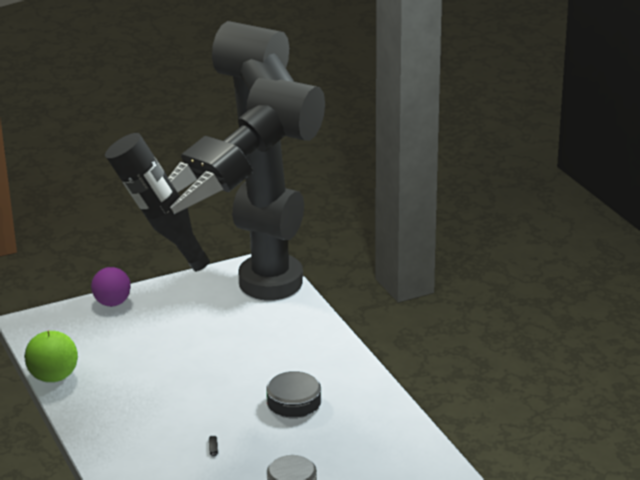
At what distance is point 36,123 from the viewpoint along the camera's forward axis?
499.2 cm

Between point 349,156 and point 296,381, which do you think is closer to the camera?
point 296,381

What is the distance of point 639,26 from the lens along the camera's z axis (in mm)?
4159

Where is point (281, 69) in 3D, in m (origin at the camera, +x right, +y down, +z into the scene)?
(-0.059, -0.263, 2.533)

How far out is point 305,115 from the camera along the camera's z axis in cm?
248.4

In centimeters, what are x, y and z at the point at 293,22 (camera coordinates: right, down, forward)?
(-9.1, -74.8, 564.7)

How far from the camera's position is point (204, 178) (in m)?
2.428

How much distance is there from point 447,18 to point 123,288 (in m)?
3.120

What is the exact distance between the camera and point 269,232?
2.738 m

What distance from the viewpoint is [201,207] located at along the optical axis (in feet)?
14.846

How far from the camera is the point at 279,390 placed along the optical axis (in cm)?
251.0

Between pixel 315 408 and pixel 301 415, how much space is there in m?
0.026

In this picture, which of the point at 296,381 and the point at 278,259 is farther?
the point at 278,259

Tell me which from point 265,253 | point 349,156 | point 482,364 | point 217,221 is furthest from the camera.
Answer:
point 349,156

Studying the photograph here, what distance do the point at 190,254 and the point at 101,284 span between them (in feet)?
1.073

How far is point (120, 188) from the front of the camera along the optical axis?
4.626 meters

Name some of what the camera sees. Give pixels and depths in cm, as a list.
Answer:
- can (293, 394): 250.1 cm

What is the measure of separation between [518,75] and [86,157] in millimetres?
1421
